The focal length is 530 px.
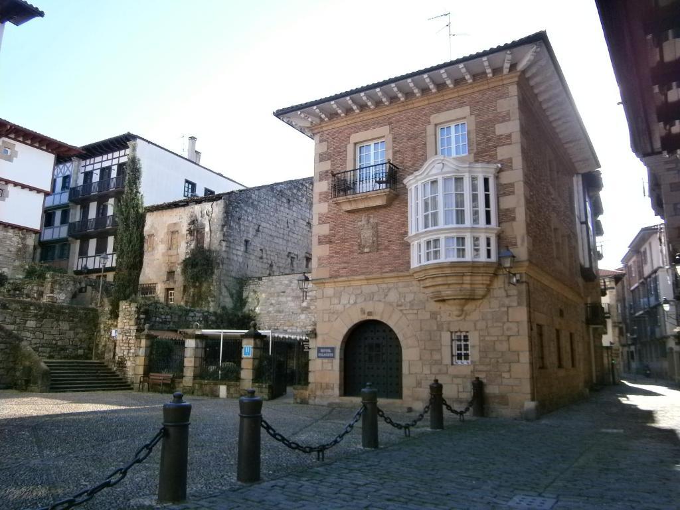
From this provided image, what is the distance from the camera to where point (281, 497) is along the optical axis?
5387mm

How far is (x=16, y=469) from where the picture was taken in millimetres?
6391

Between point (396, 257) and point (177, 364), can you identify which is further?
point (177, 364)

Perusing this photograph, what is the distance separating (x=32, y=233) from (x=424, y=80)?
84.9 feet

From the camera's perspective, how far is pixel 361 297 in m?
15.1

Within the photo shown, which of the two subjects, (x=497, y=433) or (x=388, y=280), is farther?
(x=388, y=280)

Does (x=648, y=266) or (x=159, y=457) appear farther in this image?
(x=648, y=266)

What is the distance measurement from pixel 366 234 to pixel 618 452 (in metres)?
8.63

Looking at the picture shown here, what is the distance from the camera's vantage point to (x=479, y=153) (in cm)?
1398

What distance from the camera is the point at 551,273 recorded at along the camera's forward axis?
15250 mm

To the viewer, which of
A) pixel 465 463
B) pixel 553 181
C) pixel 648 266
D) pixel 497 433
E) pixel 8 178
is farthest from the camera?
pixel 648 266

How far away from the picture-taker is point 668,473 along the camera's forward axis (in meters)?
6.84

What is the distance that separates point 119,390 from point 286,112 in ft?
39.3

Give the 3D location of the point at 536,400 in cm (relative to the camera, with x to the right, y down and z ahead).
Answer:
(474, 351, 1266)

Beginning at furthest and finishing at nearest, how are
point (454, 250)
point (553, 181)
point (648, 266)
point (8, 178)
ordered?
point (648, 266), point (8, 178), point (553, 181), point (454, 250)

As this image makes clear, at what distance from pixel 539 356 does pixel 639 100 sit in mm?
10810

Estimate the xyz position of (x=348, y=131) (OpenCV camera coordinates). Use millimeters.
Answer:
(259, -3867, 16438)

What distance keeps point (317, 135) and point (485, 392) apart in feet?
31.0

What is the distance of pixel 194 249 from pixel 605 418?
2043 centimetres

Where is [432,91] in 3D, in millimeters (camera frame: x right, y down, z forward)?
(2608, -4589, 14820)

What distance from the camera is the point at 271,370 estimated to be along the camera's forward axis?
17.3 metres

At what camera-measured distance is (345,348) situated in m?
15.4

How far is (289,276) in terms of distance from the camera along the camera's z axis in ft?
84.1
